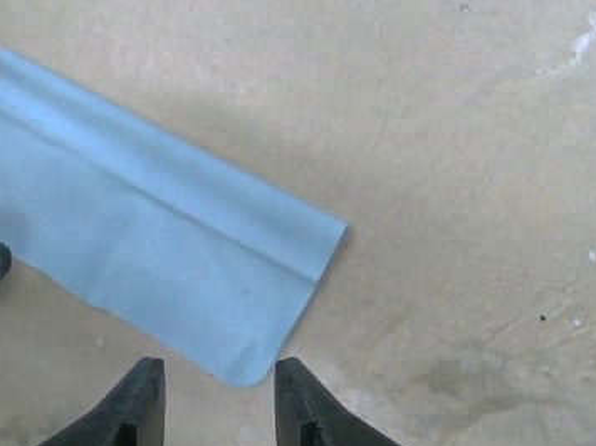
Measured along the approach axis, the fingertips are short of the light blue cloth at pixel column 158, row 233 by 0.079 m.
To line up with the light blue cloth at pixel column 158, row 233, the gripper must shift left.
